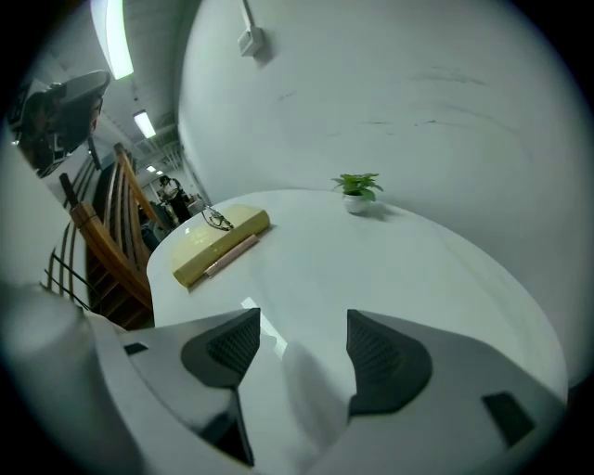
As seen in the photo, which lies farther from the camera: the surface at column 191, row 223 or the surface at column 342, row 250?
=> the surface at column 191, row 223
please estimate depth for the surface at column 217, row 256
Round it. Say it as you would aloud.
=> twenty-six centimetres
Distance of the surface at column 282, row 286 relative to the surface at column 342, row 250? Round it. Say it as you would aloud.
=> eleven centimetres
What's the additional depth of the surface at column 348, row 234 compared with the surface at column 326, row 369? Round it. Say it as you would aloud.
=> fifteen centimetres
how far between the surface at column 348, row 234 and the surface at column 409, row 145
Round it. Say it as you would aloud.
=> twenty-three centimetres
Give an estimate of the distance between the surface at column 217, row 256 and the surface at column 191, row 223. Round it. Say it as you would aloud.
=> forty-nine centimetres
